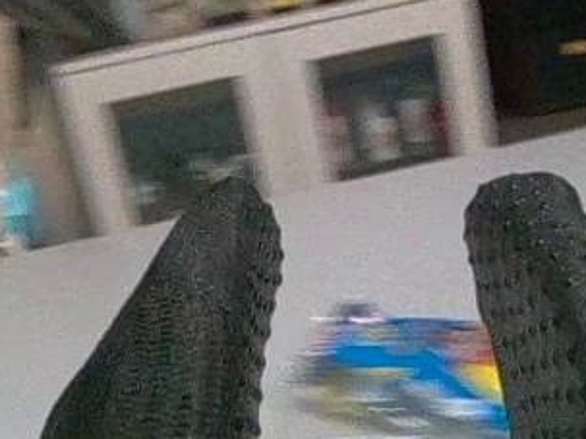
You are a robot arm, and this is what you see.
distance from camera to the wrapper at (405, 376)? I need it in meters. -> Somewhere near 0.396 m.
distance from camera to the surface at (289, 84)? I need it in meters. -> Somewhere near 1.212 m.
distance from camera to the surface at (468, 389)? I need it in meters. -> Somewhere near 0.382 m.
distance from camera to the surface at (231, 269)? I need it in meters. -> Somewhere near 0.077 m.
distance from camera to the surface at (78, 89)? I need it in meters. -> Somewhere near 1.141 m.
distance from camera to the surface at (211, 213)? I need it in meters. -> Somewhere near 0.088 m.
